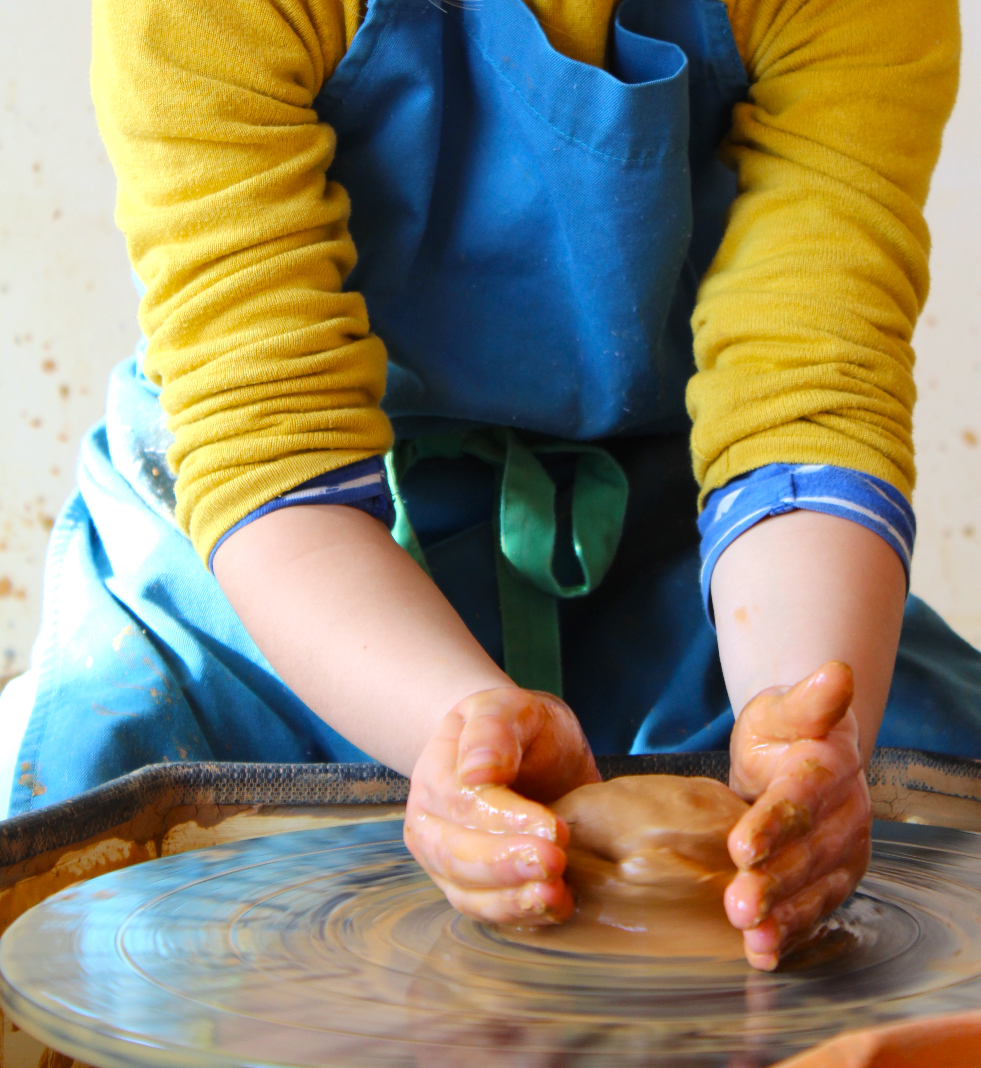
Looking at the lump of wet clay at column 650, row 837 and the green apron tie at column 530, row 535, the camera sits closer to the lump of wet clay.
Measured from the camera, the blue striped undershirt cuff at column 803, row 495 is 75 cm away.
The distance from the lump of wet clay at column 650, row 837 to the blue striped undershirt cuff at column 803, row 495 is 22 cm.
